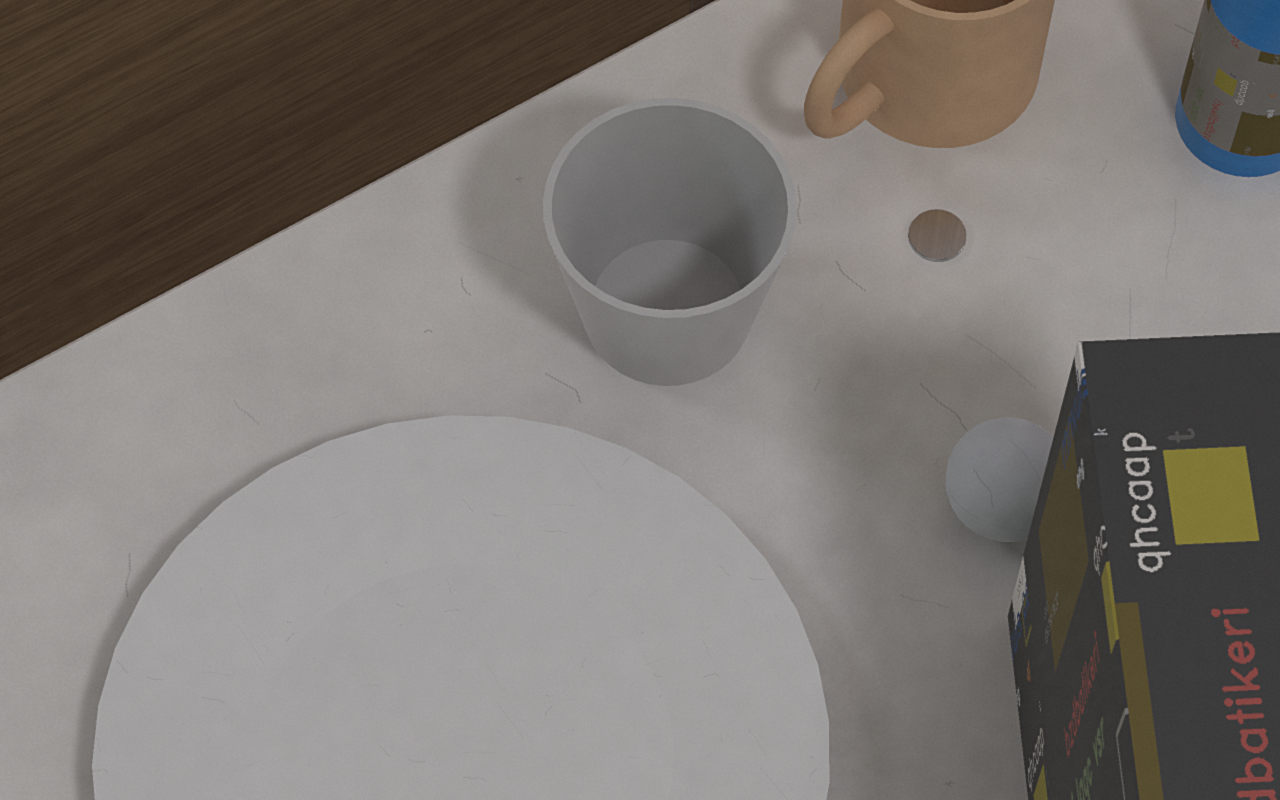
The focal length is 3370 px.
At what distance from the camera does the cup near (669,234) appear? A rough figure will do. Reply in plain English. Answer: 48 in.
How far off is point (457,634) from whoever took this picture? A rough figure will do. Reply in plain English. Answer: About 45 in from the camera.
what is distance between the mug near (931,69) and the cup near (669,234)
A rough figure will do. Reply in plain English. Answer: Somewhere around 4 in.
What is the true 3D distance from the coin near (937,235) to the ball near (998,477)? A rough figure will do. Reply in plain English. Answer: They're about 5 in apart.
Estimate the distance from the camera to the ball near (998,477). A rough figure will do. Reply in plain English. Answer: Estimated at 45 in.
